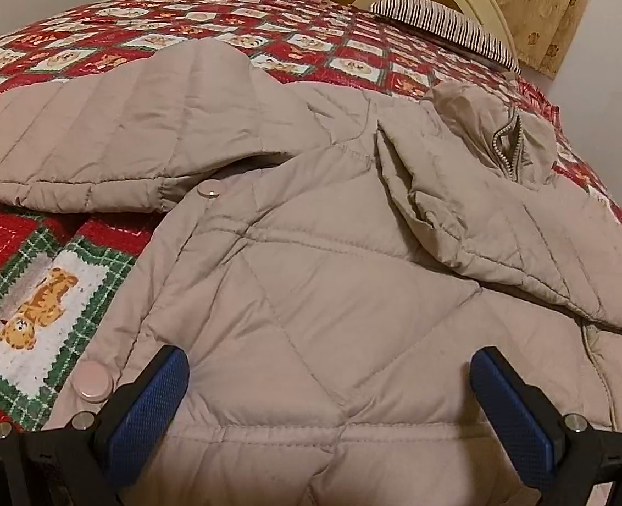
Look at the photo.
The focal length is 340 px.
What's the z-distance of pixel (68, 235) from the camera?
6.2 inches.

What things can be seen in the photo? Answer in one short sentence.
There is a beige quilted jacket, a red patterned bedcover, a striped pillow and two gripper fingers with blue pads.

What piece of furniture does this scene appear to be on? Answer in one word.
Bed

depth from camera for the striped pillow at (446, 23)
39.8 inches.

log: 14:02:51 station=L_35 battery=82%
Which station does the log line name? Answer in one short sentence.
The log line names station L_35.

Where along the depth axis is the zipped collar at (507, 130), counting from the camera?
11.6 inches.

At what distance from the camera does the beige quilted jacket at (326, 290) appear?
5.6 inches.

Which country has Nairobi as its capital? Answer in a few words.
Kenya, in East Africa

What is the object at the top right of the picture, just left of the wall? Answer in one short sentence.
It is a pillow with dark and light stripes.

